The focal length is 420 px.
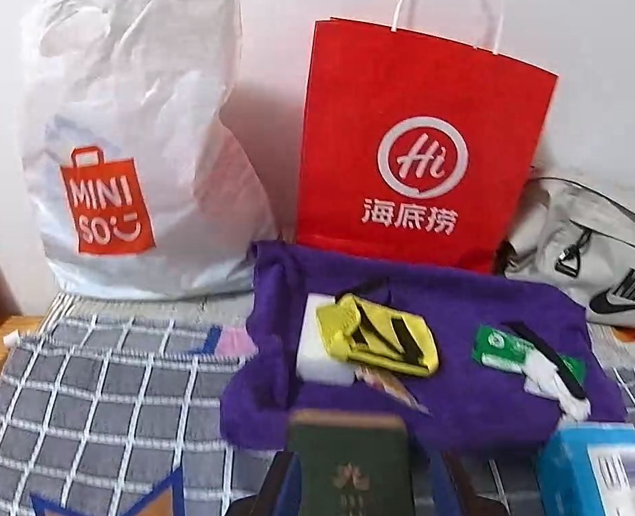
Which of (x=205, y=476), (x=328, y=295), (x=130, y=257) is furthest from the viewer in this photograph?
(x=328, y=295)

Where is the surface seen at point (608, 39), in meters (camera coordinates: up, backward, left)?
(0.313, -0.391, -0.347)

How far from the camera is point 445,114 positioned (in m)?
0.36

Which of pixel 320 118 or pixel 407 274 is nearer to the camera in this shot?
pixel 320 118

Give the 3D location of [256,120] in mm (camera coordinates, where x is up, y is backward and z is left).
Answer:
(167, -483, 75)

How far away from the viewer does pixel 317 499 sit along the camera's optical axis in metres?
0.20

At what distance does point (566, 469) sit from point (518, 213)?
317 millimetres

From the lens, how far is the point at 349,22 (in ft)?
1.06

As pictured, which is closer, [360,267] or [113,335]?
[113,335]

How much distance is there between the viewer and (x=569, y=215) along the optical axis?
42.4cm

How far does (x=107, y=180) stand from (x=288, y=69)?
0.24m

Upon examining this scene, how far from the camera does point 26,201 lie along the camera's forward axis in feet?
1.73

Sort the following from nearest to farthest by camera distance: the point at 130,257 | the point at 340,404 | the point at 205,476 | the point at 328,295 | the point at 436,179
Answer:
the point at 205,476 → the point at 340,404 → the point at 130,257 → the point at 436,179 → the point at 328,295

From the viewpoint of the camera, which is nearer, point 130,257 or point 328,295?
point 130,257

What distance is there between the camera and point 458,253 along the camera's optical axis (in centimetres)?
44.3

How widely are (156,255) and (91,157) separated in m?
0.11

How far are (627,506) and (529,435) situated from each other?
101 mm

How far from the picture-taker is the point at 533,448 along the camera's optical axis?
0.920 feet

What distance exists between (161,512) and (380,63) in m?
0.39

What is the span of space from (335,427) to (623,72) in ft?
1.84

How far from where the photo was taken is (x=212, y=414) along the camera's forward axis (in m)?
0.31

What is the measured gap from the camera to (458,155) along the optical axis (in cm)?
38.0

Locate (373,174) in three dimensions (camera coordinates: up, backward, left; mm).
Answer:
(82, -399, -51)
